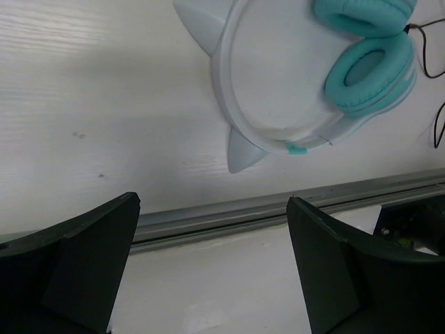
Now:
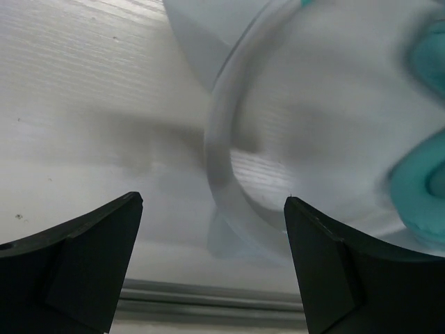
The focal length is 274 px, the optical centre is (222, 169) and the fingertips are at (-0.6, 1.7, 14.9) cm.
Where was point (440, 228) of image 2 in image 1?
[358, 98]
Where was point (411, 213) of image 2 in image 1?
[340, 99]
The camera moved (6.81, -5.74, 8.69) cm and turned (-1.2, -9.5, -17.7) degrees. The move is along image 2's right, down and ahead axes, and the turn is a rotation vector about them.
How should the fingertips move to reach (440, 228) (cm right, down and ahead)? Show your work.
Same point in image 1: (358, 98)
Lens distortion: small
With the camera's turn undone = (358, 98) rotated by (1.2, 9.5, 17.7) degrees = (439, 141)
Disparity in y = 141 - 228 = -87 px
Pixels from centre = 141 - 169 = -28 px
Depth = (focal length * move down - pixels from centre * move ahead) / disparity = (274 * (-5.74) - (-28) * 8.69) / (-87) = (-1572.76 - (-243.32)) / (-87) = -1329.44 / (-87) = 15.3 cm
Right of the camera = (x - centre x) * depth / focal length = (440 - 222) * 15.3 / 274 = 12.2 cm
Down from the camera = (y - centre y) * depth / focal length = (228 - 169) * 15.3 / 274 = 3.3 cm
From the fingertips = (right, down, depth) - fingertips = (12.2, 3.3, 15.3) - (-0.6, 1.7, 14.9) = (12.8, 1.6, 0.4) cm
Between the fingers? no
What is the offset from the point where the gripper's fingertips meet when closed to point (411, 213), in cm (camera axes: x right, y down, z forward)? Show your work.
Same point in image 1: (340, 99)
Lens distortion: small
With the camera's turn undone = (340, 99) rotated by (1.2, 9.5, 17.7) degrees = (418, 136)
Disparity in y = 136 - 213 = -77 px
Pixels from centre = 136 - 169 = -33 px
Depth = (focal length * move down - pixels from centre * move ahead) / disparity = (274 * (-5.74) - (-33) * 8.69) / (-77) = (-1572.76 - (-286.77)) / (-77) = -1285.99 / (-77) = 16.7 cm
Right of the camera ≈ 11.7 cm
Down from the camera ≈ 2.7 cm
From the fingertips = (right, down, depth) - fingertips = (11.7, 2.7, 16.7) - (-0.6, 1.7, 14.9) = (12.3, 1.0, 1.8) cm
Between the fingers? no
